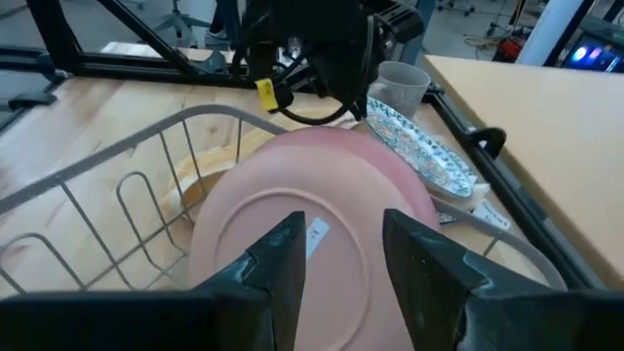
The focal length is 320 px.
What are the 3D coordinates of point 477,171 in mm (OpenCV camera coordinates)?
(268, -7, 516)

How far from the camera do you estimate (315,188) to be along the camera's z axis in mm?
221

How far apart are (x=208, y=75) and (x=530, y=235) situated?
0.60 meters

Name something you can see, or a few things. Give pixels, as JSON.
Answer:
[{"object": "pink plate", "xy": [312, 229]}]

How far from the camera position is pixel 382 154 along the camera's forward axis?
0.24 metres

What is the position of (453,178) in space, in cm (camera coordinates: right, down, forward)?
(18.1, 0.5, 40.7)

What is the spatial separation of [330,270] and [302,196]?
5.3 centimetres

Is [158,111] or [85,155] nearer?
[85,155]

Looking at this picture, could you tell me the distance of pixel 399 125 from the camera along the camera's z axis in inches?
18.32

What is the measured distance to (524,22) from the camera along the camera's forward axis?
3.66 m

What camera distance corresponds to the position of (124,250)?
0.34m

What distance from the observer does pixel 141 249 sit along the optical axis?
1.112 ft

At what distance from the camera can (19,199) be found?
213mm

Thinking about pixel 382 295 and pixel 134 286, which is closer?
pixel 382 295

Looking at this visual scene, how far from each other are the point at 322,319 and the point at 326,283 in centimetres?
2.5

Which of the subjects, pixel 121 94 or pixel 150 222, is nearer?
pixel 150 222

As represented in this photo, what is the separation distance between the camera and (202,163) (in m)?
0.40

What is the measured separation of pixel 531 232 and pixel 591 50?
2.90 metres
